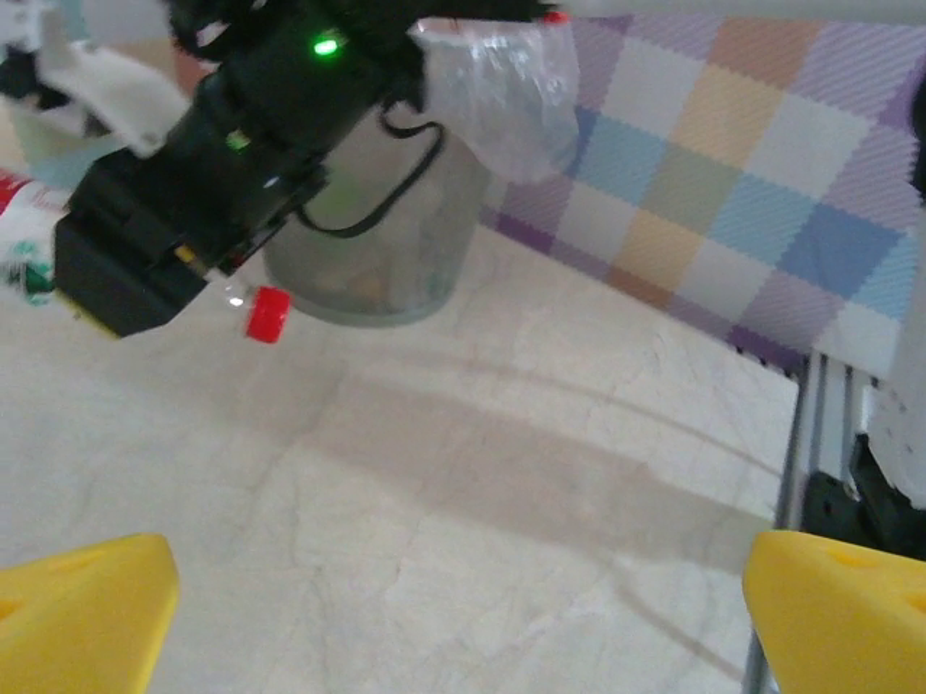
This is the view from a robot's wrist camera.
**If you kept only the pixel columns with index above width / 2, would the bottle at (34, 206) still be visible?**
no

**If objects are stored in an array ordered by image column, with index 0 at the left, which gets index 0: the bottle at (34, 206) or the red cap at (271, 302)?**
the bottle

